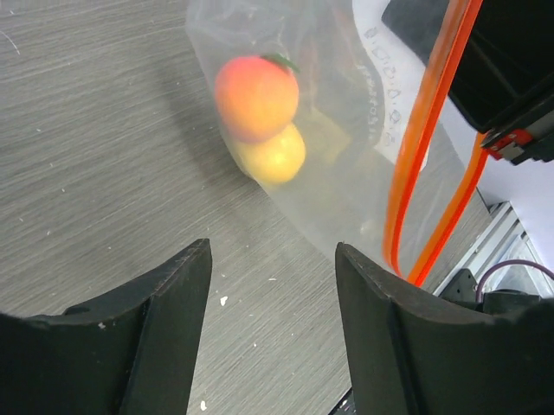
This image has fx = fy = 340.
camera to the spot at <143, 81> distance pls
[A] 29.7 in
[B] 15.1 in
[B] 15.1 in
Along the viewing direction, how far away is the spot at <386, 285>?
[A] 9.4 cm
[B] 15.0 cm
[A] 9.4 cm
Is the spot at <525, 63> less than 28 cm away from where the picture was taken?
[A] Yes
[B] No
[A] Yes
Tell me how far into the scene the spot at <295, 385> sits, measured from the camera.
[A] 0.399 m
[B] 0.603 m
[A] 0.399 m
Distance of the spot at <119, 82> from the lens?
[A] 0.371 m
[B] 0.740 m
[A] 0.371 m
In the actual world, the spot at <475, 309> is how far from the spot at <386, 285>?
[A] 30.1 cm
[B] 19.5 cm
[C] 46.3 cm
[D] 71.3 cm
[C] 46.3 cm
